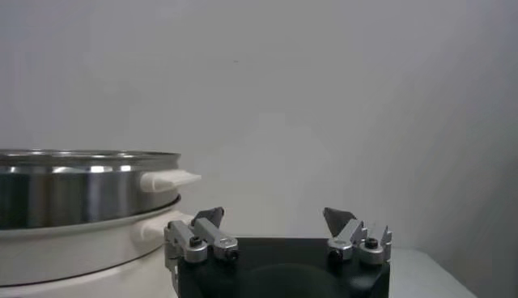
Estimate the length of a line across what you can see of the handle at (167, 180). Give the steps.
True size ≈ 8.5 cm
Opposite edges: (140, 183), (200, 177)
Size in the image = sqrt((200 - 140)^2 + (183 - 177)^2) = 60 px
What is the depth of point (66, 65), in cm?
76.7
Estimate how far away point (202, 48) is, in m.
0.71
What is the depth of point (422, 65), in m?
0.65
